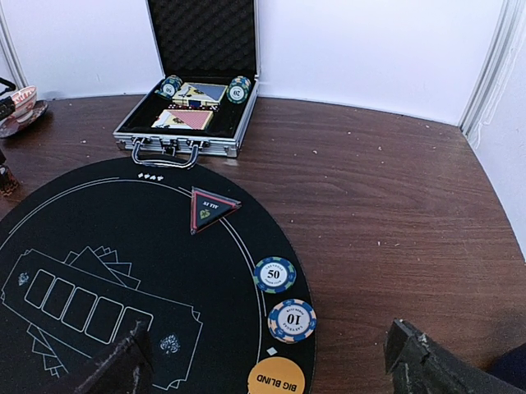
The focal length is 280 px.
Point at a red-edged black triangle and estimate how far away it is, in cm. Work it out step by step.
Pixel: (210, 207)
Edges: (190, 210), (230, 213)
Size in pixels = sqrt((230 - 190)^2 + (213 - 210)^2) = 40 px
Real size ≈ 4.8 cm
Distance from the camera = focal length * real size / size in pixels = 280 * 4.8 / 40 = 33.6 cm
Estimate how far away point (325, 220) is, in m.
0.327
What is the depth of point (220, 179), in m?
0.364
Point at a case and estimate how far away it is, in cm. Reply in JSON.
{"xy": [207, 40], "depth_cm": 45.7}
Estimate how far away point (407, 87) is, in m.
0.492
